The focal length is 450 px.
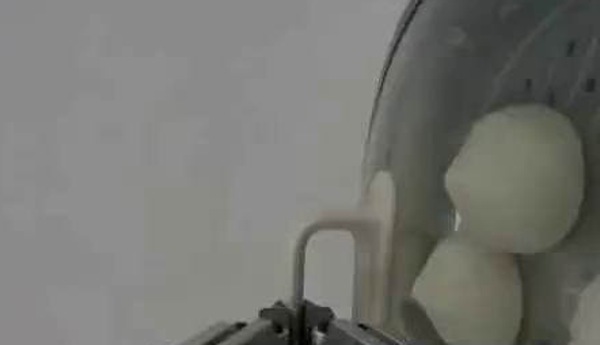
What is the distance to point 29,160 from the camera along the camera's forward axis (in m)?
0.466

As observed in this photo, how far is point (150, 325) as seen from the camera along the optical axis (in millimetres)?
490

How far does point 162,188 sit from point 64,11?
0.211 m

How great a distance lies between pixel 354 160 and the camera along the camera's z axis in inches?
19.83

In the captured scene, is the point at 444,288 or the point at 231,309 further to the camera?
the point at 231,309

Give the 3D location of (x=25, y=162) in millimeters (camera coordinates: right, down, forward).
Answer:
(-298, -11, 466)

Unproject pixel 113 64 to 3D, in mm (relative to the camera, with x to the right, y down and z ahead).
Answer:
(-199, -115, 471)

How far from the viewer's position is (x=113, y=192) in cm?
47.7

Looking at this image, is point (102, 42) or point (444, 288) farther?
point (102, 42)

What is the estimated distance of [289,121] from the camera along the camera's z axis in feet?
1.619

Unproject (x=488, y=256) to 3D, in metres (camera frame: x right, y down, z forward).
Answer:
(0.108, 0.048, 0.262)

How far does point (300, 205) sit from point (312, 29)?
0.192 meters

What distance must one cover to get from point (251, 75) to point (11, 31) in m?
0.256

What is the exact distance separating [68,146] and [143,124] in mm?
84

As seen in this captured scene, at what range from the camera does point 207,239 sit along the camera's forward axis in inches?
19.37

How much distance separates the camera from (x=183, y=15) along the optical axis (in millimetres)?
477

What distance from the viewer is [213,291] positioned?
49.5 cm

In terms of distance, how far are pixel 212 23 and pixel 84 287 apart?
321 mm

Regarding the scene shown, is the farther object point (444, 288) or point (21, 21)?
point (21, 21)

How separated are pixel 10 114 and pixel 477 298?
18.83 inches

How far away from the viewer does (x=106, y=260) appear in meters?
0.479
